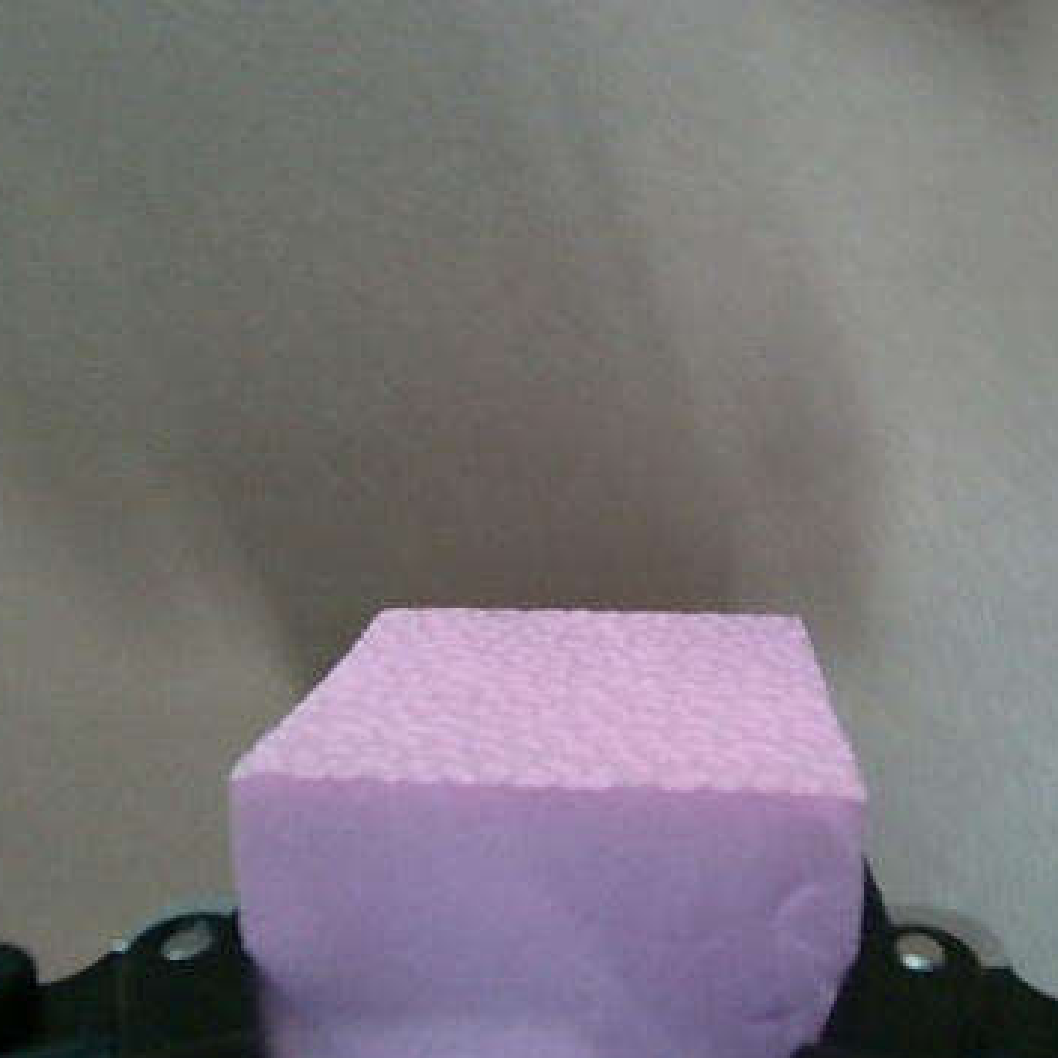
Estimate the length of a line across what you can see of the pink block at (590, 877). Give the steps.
True size ≈ 5.9 cm
Opposite edges: (236, 877), (862, 877)
Apparent size = 862 - 236 = 626 px
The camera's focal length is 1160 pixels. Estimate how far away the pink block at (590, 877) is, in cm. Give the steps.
Depth = focal length · true size / apparent size = 1160 · 5.9 / 626 = 10.9 cm
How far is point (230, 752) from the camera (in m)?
0.20
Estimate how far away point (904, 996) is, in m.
0.11
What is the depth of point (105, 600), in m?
0.20
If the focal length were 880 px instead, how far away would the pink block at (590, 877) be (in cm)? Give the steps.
Depth = focal length · true size / apparent size = 880 · 5.9 / 626 = 8.3 cm
